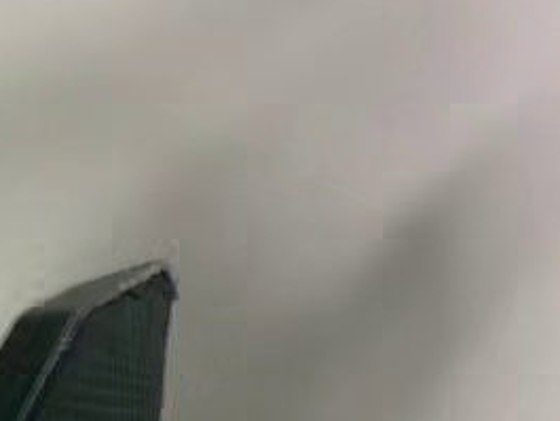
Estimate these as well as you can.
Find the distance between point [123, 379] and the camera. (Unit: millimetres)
88

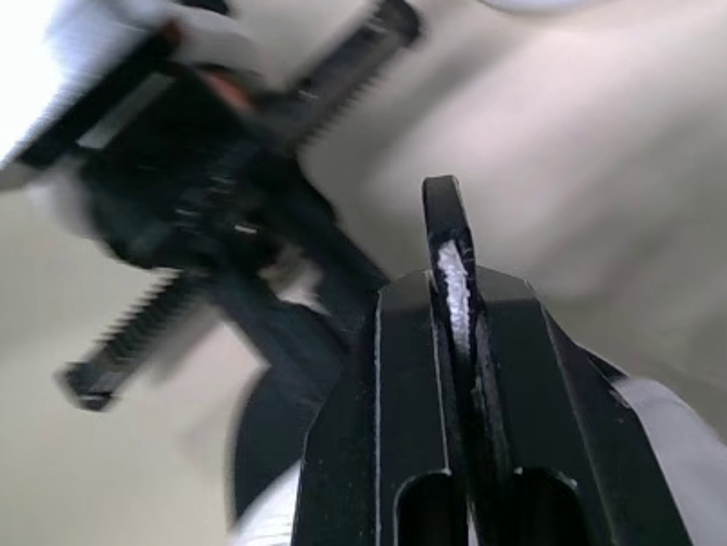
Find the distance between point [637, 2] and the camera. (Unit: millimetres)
206

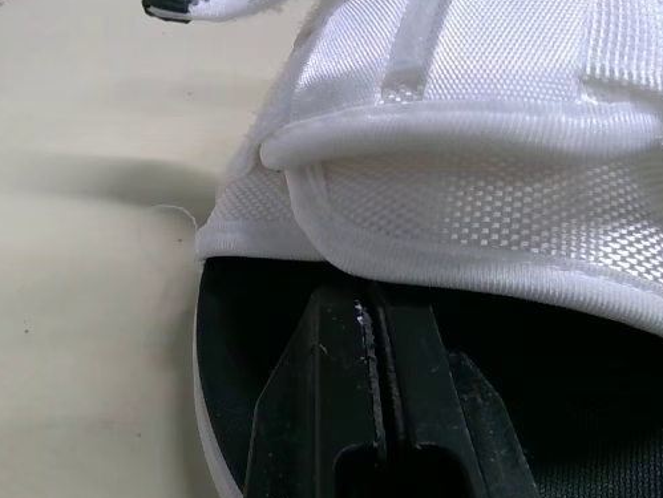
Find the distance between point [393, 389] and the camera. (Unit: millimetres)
62

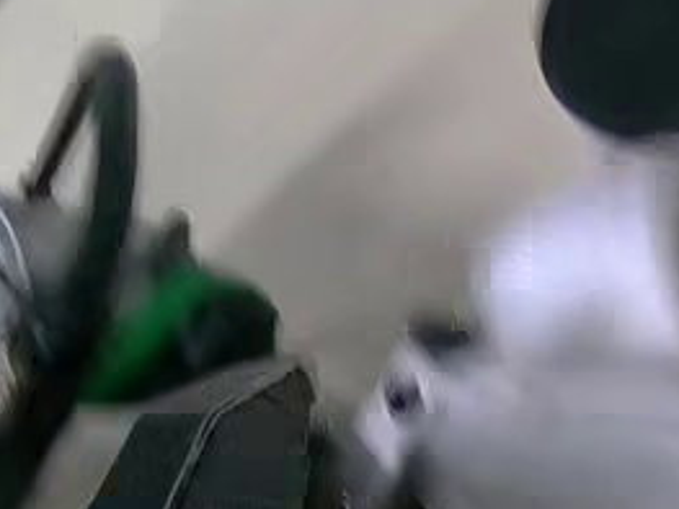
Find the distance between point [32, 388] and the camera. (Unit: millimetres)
130

